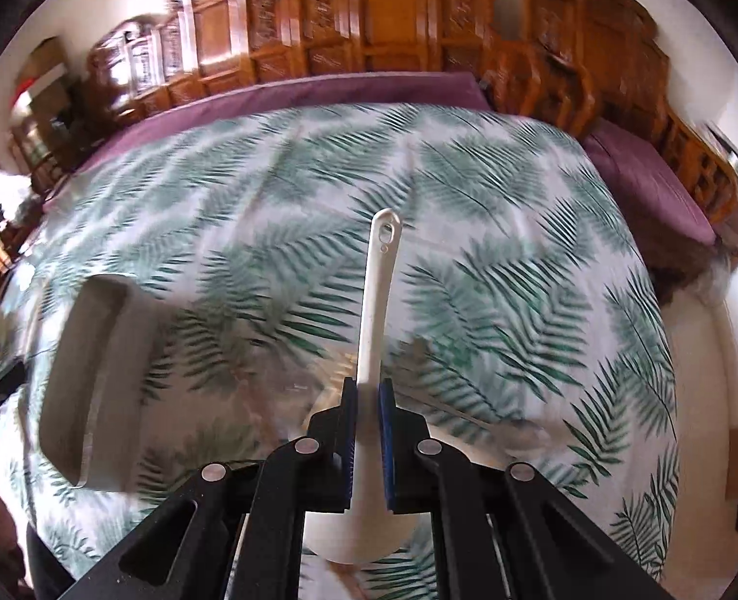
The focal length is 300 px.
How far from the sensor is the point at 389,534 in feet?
0.31

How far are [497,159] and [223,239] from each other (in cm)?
35.4

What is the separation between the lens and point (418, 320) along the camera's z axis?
234mm

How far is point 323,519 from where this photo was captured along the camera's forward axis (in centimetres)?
9.8

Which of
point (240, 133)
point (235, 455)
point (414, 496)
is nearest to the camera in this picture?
point (414, 496)

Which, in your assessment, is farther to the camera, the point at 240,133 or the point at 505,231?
the point at 240,133

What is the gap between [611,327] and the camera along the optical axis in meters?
0.22

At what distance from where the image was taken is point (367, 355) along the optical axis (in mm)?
131

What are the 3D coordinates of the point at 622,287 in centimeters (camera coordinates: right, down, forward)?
(27.5, -1.8, 23.8)

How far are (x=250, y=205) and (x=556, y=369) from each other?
35.4 centimetres

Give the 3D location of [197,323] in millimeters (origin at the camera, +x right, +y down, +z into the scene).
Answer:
(-158, 20, 244)

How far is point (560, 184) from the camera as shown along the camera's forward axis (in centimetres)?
32.0

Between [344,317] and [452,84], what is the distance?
0.89 metres

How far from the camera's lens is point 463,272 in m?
0.26

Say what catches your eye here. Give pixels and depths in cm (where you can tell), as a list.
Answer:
- tray [101,376]
- white ladle [376,298]: 14.1 cm

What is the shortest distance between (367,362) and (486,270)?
0.573 feet

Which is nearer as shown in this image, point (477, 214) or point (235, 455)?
point (235, 455)

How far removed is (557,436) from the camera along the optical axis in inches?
6.99
